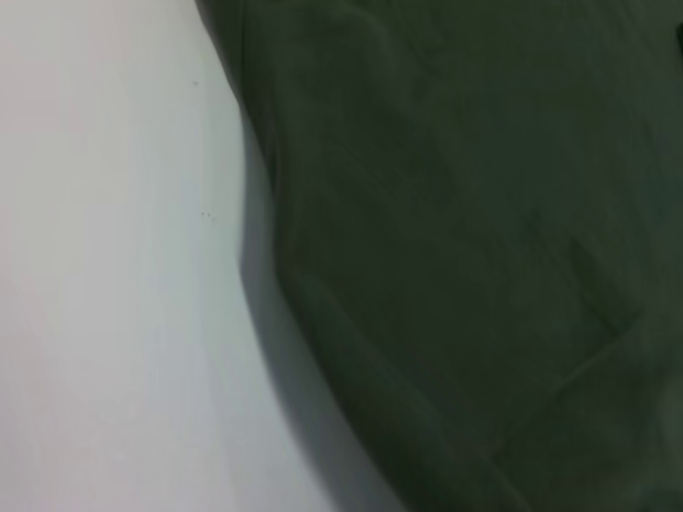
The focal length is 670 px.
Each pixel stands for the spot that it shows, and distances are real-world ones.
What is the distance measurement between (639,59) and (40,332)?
35.3 cm

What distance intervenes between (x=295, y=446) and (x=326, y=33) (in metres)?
0.15

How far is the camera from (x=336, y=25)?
25.4cm

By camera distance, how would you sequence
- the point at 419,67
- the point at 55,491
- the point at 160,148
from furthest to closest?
the point at 419,67
the point at 160,148
the point at 55,491

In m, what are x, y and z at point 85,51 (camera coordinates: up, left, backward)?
(0.062, 0.077, -0.203)

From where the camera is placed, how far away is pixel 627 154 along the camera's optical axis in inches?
13.50

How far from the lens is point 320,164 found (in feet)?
0.76

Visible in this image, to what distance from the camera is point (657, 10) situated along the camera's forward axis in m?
0.42

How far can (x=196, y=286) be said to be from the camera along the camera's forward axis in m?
0.19

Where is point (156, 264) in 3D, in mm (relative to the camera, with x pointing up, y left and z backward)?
(-2, 52, -189)

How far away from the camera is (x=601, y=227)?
1.007 ft

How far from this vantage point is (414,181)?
252 mm

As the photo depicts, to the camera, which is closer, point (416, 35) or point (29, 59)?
point (29, 59)

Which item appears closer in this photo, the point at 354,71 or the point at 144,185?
the point at 144,185

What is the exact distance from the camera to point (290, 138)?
227 mm

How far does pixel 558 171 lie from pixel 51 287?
0.22 meters

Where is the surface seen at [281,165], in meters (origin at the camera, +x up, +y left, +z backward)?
(0.030, 0.020, -0.222)

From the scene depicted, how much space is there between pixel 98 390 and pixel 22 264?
3.7 cm

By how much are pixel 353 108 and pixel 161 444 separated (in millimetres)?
138

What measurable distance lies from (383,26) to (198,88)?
91 mm

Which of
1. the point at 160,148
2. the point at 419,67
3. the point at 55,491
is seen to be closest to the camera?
the point at 55,491

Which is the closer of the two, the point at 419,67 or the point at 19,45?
the point at 19,45

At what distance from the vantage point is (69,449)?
6.32 inches
